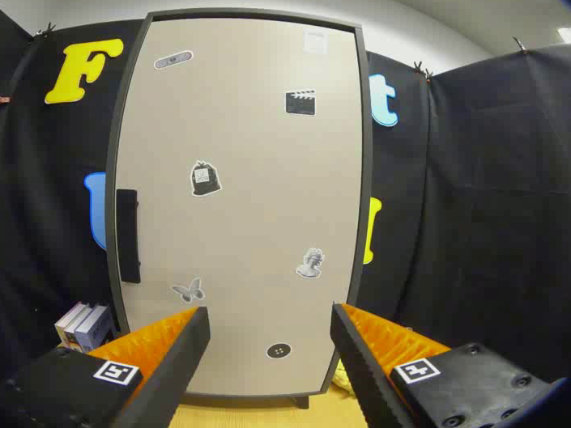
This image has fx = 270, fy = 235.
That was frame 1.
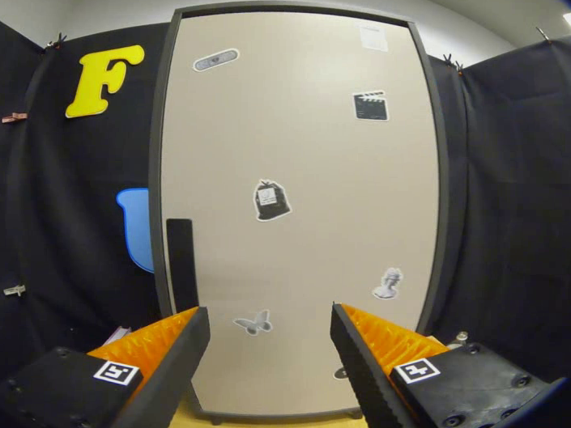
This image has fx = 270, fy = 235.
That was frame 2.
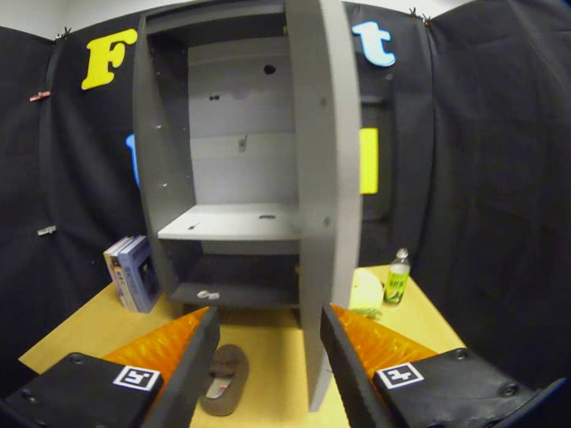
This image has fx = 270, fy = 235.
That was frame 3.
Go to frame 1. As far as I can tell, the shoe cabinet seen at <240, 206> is 34.2 cm from the camera.
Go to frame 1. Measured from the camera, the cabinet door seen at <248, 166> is 33.7 cm away.
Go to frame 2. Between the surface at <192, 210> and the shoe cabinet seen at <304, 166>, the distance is 13.6 cm.
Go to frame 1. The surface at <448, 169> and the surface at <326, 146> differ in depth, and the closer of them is the surface at <326, 146>.
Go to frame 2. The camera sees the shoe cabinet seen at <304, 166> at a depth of 28.8 cm.
